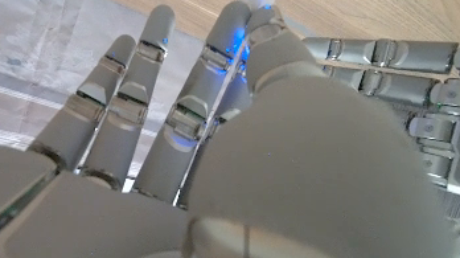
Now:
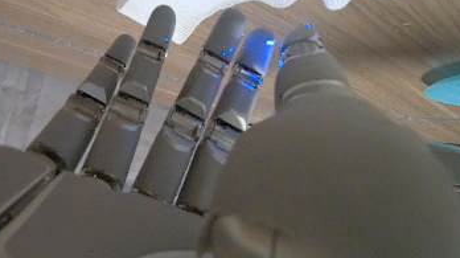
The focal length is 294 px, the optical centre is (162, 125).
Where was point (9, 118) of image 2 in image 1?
[46, 34]
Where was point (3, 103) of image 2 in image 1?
[40, 17]
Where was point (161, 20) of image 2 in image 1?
moved
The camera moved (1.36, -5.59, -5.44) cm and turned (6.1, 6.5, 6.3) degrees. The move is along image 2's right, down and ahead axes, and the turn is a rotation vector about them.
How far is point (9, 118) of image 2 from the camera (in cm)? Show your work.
Same point in image 1: (46, 34)
Lens distortion: small, but non-square pixels can throw off triangulation
Estimated depth ≈ 55.8 cm
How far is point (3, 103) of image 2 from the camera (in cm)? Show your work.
Same point in image 1: (40, 17)
Lens distortion: small, but non-square pixels can throw off triangulation
Estimated depth ≈ 55.4 cm
